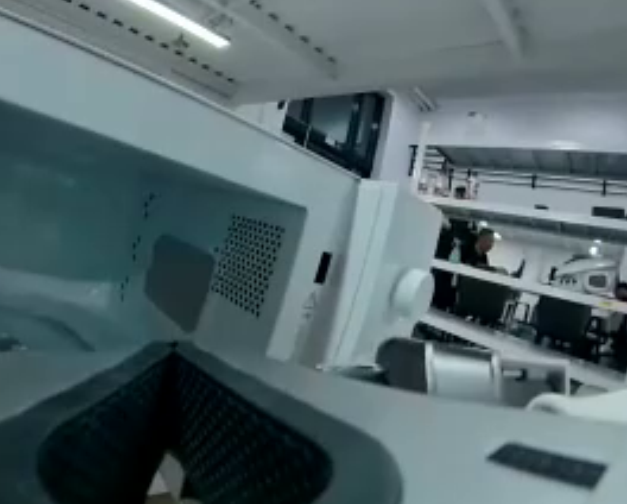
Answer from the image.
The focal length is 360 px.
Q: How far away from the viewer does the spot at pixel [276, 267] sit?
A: 26.2cm
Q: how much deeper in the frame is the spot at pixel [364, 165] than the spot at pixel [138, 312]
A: 495.8cm
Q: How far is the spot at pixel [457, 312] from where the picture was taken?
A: 333.3cm
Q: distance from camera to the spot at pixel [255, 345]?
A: 26.3cm
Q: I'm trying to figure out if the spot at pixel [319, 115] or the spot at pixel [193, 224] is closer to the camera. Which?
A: the spot at pixel [193, 224]
